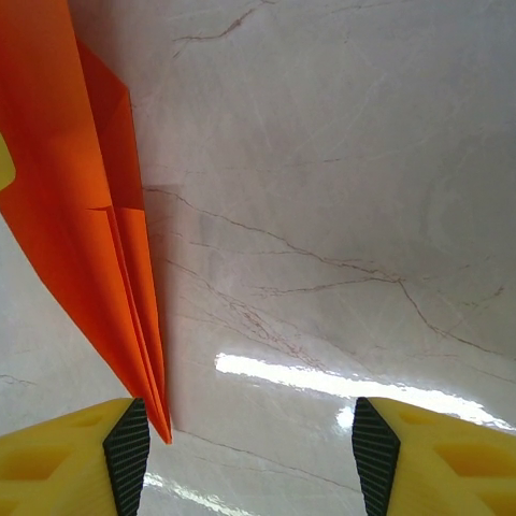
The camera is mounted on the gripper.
the orange paper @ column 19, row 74 relative to gripper	Left 8 cm, up 7 cm, forward 8 cm.
